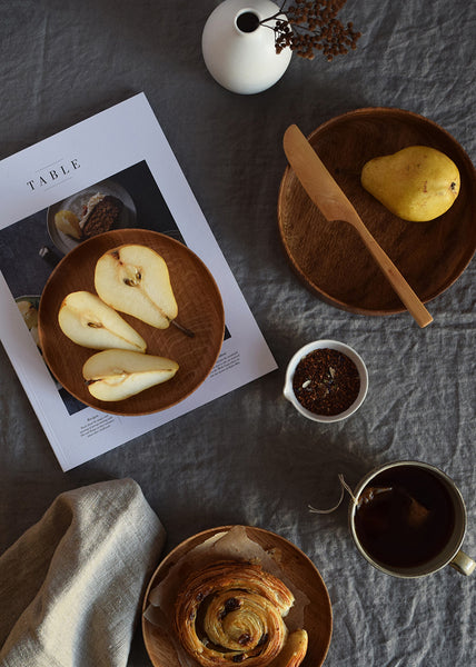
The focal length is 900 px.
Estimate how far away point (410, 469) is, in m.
0.81
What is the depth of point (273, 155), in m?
0.85
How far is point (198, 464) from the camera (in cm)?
84.3
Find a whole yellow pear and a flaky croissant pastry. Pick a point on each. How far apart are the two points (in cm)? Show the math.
Whole yellow pear: pixel (413, 182), depth ≈ 79.1 cm
Flaky croissant pastry: pixel (237, 617), depth ≈ 75.9 cm
Offset across the image ≈ 40.4 cm
Depth offset = 79.1 − 75.9 = 3.2 cm
Total distance = √(offset across the image² + depth offset²) = √(40.4² + 3.2²) = 40.5 cm
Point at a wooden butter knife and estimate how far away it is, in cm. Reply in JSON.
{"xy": [345, 213], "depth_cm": 79.9}
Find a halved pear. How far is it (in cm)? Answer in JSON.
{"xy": [125, 374], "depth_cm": 78.3}
